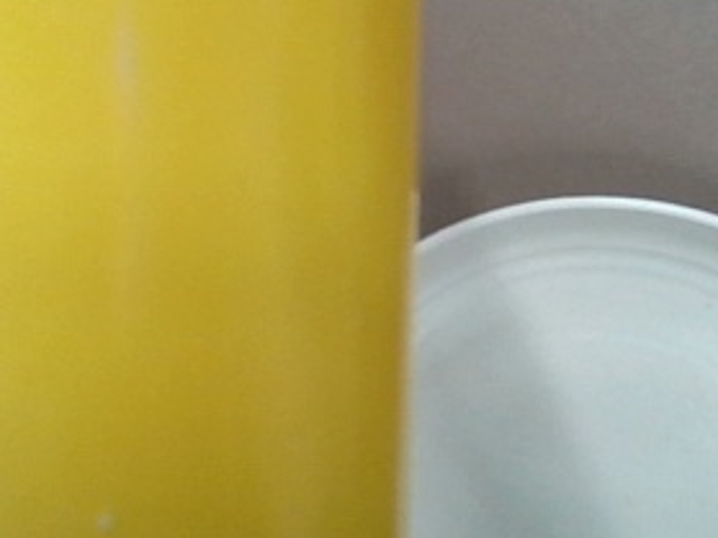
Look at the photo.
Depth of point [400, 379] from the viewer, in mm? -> 90 mm
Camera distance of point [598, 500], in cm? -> 30.4 cm
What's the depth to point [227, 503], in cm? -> 7.8 cm
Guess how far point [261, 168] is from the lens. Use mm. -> 74 mm
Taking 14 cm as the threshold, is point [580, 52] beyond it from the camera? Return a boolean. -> true
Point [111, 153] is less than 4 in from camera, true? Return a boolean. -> true
